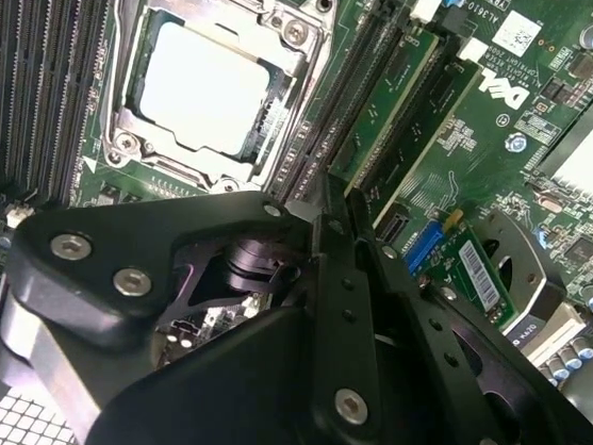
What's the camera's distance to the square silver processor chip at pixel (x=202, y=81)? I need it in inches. 6.3 inches.
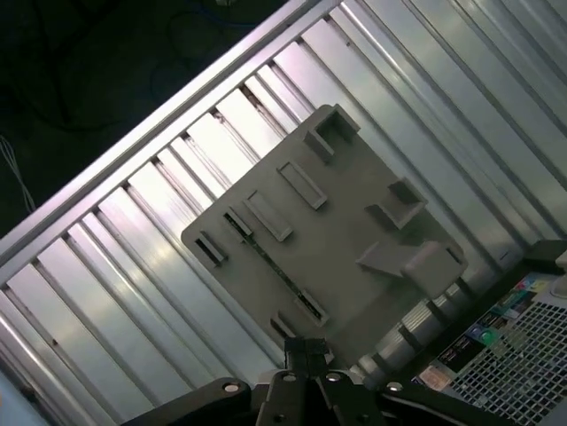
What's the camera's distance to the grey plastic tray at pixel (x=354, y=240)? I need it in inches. 14.1 inches.
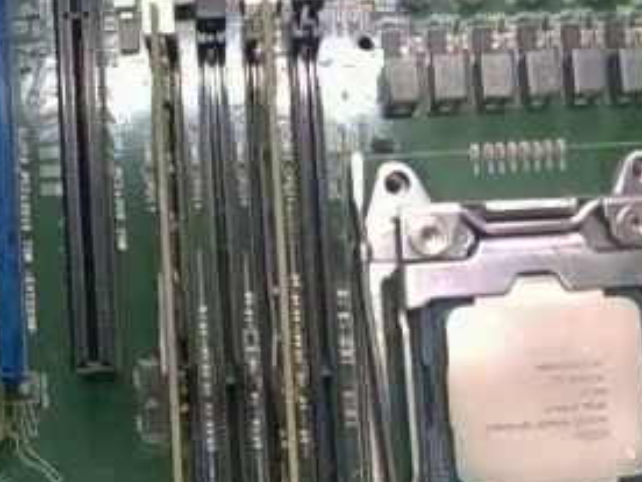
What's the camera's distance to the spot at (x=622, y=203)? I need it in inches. 8.2 inches.
